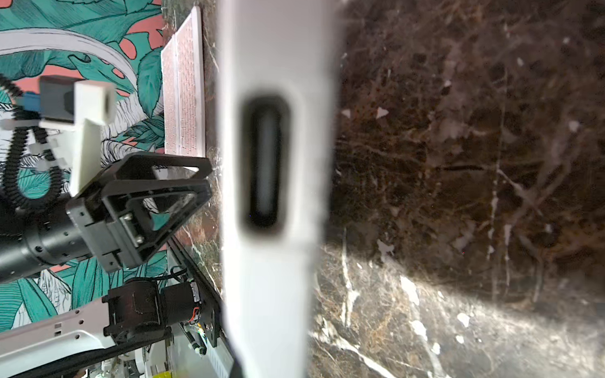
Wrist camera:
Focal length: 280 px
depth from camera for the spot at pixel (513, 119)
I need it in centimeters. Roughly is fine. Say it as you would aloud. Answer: thirteen centimetres
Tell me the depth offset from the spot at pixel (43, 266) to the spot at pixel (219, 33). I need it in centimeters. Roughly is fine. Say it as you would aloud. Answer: fifteen centimetres
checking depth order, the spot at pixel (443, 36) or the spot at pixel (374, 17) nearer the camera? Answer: the spot at pixel (443, 36)
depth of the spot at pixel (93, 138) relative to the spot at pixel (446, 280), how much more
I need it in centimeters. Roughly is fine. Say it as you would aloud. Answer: four centimetres
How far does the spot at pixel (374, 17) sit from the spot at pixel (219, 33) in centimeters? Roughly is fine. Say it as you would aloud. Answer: twenty-six centimetres
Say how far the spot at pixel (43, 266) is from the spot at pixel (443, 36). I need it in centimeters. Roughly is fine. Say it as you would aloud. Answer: thirty-three centimetres
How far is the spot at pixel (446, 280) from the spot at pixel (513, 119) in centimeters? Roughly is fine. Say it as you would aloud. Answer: eight centimetres
